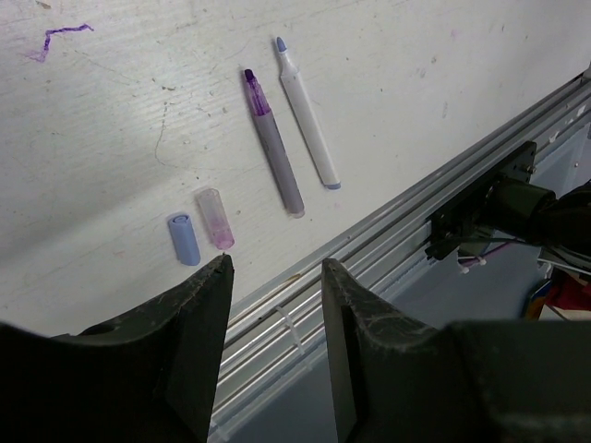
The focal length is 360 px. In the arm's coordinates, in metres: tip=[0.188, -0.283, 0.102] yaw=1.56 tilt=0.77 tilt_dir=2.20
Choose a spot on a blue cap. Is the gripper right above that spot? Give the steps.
Blue cap: pixel (179, 225)
Going straight down, the gripper lands at: (187, 200)
Offset right in the image ≈ -0.009 m
Offset up in the image ≈ -0.011 m
Image right, in the arm's axes = (cos(yaw), sin(yaw)) = (cos(1.56), sin(1.56)) = (0.011, 1.000)
Image up, in the arm's axes = (-sin(yaw), cos(yaw)) = (-1.000, 0.011)
Move = offset right × image right + offset up × image up = -0.009 × (0.011, 1.000) + (-0.011) × (-1.000, 0.011) = (0.011, -0.009) m
New position = tip + move = (0.188, -0.283) + (0.011, -0.009) = (0.199, -0.292) m
Distance to move = √(0.011² + (-0.009)²) = 0.014 m
Lined up (within 0.02 m)? 0.014 < 0.02, so yes
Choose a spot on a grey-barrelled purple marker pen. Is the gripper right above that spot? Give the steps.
Grey-barrelled purple marker pen: pixel (265, 124)
Going straight down, the gripper lands at: (187, 200)
Offset right in the image ≈ 0.049 m
Offset up in the image ≈ 0.040 m
Image right, in the arm's axes = (cos(yaw), sin(yaw)) = (cos(1.56), sin(1.56)) = (0.011, 1.000)
Image up, in the arm's axes = (-sin(yaw), cos(yaw)) = (-1.000, 0.011)
Move = offset right × image right + offset up × image up = 0.049 × (0.011, 1.000) + 0.040 × (-1.000, 0.011) = (-0.039, 0.049) m
New position = tip + move = (0.188, -0.283) + (-0.039, 0.049) = (0.149, -0.234) m
Distance to move = √((-0.039)² + 0.049²) = 0.063 m
Lined up (within 0.02 m)? 0.063 ≥ 0.02, so no
